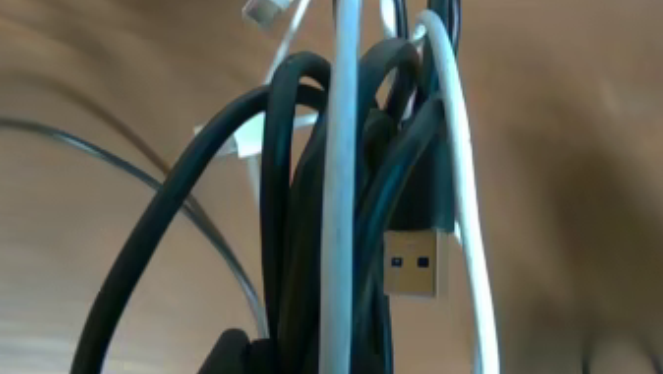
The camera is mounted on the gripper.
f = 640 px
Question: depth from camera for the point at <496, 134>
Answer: Depth: 18.1 in.

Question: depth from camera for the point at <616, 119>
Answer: Depth: 20.4 in.

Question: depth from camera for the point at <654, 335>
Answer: Depth: 20.2 in.

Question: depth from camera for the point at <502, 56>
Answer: Depth: 18.4 in.

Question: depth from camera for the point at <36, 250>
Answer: Depth: 12.3 in.

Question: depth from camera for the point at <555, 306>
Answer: Depth: 18.5 in.

